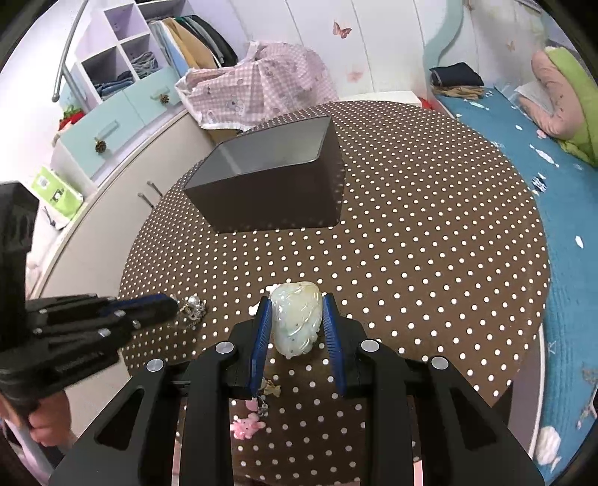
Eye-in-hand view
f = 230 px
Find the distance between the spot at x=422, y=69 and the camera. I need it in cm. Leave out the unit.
99
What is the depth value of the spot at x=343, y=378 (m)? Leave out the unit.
0.07
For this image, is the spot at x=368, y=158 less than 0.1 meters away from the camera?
No.
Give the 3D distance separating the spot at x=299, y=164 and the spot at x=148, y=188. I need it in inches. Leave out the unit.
35
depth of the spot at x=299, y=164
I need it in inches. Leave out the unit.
6
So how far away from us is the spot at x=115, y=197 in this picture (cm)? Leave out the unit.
65
